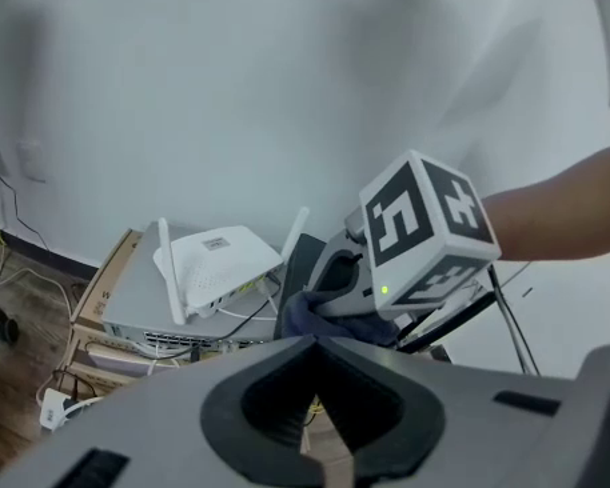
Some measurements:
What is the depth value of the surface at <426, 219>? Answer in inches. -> 3.5 in
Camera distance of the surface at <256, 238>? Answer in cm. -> 37.7 cm
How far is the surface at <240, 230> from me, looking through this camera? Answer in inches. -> 14.7 in
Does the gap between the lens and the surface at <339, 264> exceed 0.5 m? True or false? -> False
